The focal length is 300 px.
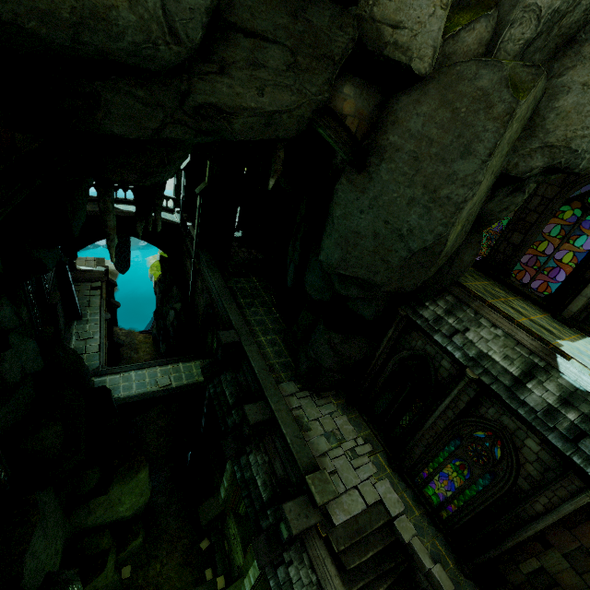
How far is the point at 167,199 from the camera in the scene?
93.3 ft

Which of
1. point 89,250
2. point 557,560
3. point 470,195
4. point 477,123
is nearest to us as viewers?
point 477,123

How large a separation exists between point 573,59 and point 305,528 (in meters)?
14.5

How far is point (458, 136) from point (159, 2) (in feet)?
21.1

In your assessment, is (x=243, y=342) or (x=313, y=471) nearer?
(x=313, y=471)

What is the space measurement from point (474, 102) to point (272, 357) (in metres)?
13.1

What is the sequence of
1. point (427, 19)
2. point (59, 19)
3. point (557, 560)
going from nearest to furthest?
point (59, 19)
point (427, 19)
point (557, 560)

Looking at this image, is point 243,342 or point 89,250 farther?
point 89,250

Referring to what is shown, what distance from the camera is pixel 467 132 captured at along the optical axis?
269 inches

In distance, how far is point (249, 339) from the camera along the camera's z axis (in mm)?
15422

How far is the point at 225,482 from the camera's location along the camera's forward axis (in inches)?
593

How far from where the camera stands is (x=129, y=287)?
3847 centimetres

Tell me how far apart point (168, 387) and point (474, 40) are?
74.0 feet

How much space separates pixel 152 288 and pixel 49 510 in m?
32.5

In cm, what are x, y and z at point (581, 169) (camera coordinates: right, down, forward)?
(730, -321, 752)

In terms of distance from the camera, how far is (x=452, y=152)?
23.3 feet

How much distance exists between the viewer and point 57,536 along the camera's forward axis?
36.2 ft

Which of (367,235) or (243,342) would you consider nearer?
(367,235)

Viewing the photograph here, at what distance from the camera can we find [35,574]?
9.05 meters

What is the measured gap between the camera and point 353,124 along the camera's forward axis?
7.41 m

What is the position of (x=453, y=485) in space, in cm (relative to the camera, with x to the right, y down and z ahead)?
(820, 988, 1530)

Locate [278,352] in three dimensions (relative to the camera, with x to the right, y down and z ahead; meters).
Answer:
(-0.89, 3.18, 16.27)

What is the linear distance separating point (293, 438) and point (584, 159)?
12.2 meters
